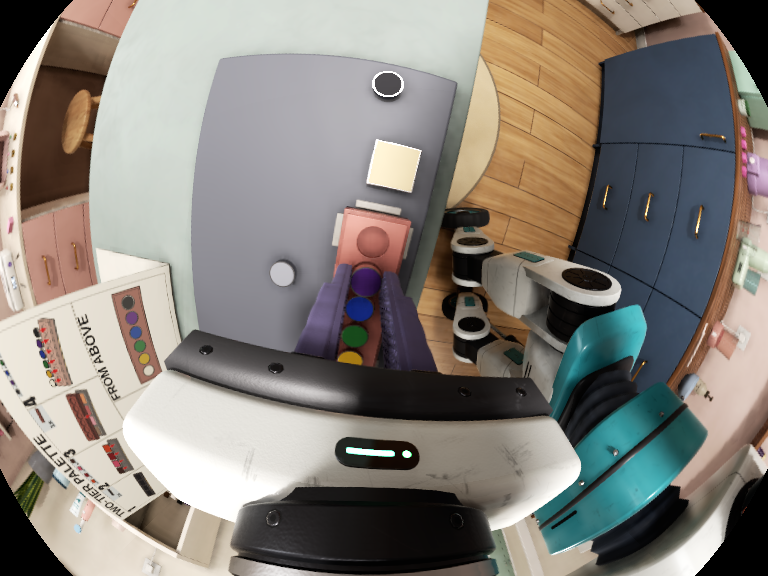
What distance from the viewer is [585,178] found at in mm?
969

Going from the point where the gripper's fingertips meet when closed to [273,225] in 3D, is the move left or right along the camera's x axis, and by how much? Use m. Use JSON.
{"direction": "left", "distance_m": 0.089}

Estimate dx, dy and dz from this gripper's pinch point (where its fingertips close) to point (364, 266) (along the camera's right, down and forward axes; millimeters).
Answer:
(-1, -12, -7)

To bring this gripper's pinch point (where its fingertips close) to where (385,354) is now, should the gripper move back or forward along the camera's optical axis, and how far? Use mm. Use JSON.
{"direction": "back", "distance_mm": 72}

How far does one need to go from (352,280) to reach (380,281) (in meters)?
0.022

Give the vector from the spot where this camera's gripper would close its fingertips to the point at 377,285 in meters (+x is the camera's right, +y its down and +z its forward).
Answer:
(0.009, 0.003, -0.002)

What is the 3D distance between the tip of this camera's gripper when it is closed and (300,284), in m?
0.077

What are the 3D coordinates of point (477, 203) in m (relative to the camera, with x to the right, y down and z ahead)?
(0.407, -0.368, 1.022)

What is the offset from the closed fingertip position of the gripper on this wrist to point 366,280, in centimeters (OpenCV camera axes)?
(0.1, -0.1, -0.5)

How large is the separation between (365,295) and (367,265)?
2.5cm

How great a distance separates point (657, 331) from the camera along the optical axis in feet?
1.728

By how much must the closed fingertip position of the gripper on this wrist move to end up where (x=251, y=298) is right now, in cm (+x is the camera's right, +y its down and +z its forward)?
(-12.6, 1.7, 3.9)

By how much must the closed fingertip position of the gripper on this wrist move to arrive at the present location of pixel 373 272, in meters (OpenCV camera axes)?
(0.006, -0.007, -0.007)

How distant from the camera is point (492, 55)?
0.737 m

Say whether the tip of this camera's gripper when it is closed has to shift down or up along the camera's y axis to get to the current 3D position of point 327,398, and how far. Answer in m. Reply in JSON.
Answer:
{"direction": "down", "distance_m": 0.034}

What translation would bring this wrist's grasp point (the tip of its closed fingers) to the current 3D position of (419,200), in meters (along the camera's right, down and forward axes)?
(0.046, -0.073, 0.010)

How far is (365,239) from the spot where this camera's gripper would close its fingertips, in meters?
0.035

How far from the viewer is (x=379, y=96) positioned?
0.578ft

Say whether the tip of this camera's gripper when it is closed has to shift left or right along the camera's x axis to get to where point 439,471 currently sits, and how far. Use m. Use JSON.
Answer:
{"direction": "right", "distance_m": 0.027}

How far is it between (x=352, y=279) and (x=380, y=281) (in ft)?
0.073
